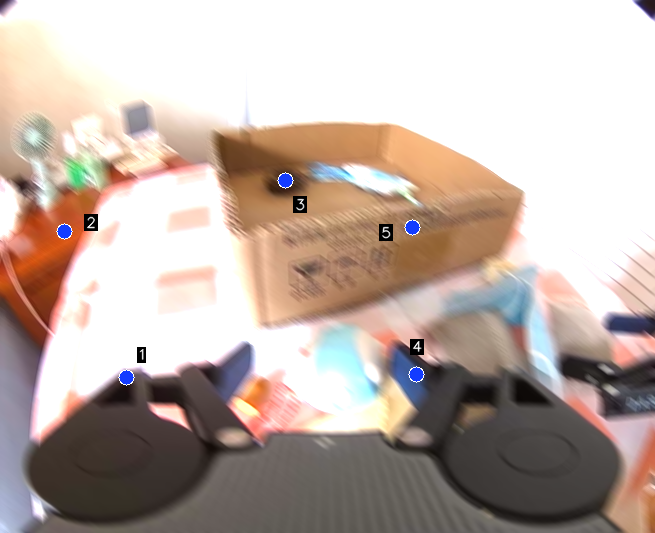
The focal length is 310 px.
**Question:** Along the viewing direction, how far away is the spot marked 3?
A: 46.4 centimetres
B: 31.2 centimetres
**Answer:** B

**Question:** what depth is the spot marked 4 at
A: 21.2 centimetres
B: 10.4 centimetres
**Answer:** B

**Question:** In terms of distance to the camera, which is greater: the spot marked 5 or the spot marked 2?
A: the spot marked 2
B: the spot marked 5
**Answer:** A

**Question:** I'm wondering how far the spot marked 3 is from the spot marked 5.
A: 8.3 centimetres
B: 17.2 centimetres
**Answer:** B

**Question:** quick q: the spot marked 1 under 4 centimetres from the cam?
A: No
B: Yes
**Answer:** A

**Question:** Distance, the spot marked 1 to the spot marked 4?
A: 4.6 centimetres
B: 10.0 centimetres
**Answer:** B

